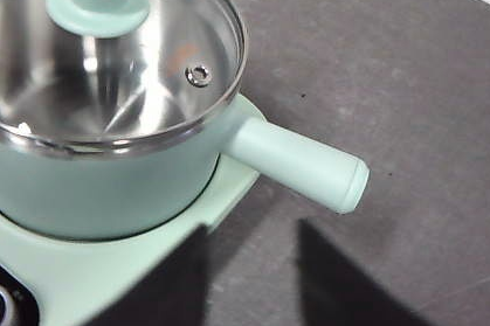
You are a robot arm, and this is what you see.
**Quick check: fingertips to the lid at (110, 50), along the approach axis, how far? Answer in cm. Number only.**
15.2

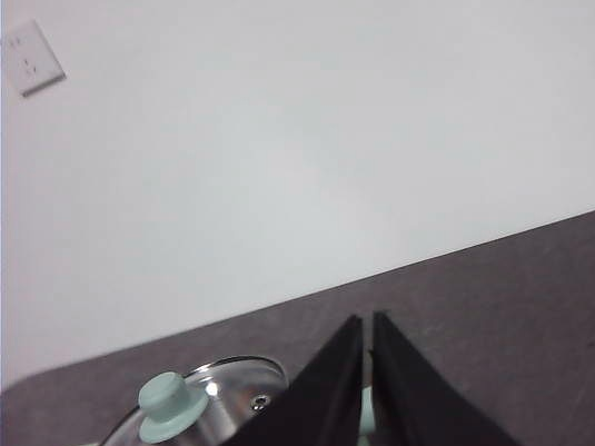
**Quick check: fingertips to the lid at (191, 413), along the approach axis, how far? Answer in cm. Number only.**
16.1

